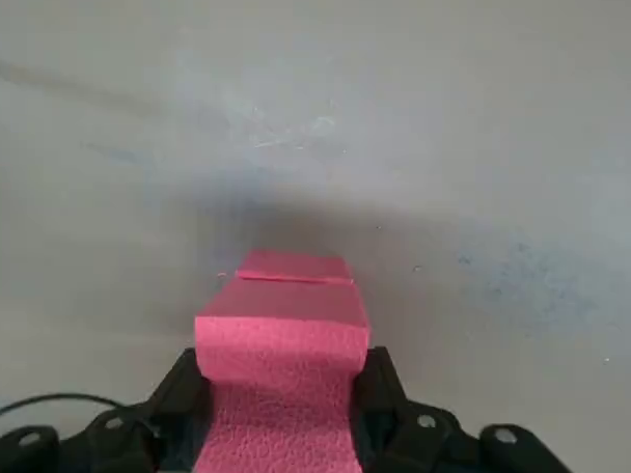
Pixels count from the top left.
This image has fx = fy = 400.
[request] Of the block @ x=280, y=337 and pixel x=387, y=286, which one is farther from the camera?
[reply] pixel x=387, y=286
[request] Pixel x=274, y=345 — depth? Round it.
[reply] roughly 12 centimeters
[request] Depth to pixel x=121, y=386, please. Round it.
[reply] roughly 27 centimeters
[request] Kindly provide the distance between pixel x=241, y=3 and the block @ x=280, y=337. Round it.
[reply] roughly 21 centimeters
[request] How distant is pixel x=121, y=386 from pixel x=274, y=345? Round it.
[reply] roughly 21 centimeters
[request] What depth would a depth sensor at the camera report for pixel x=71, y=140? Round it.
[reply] roughly 25 centimeters
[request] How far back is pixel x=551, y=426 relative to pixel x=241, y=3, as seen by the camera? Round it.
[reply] roughly 5 centimeters
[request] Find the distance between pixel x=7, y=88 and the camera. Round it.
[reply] roughly 24 centimeters
